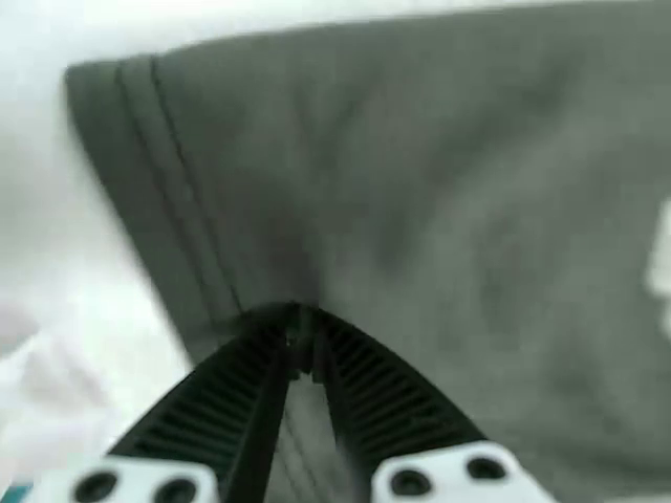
| front-most of the surface at 144,90, the surface at 42,260 | the surface at 144,90 |
| camera-to-surface at 525,429 distance | 16.2cm |
| the surface at 525,429 distance from the surface at 144,90 | 15.5cm |
| the surface at 22,375 observed depth | 13.0cm |
| the surface at 56,31 camera depth | 9.6cm |
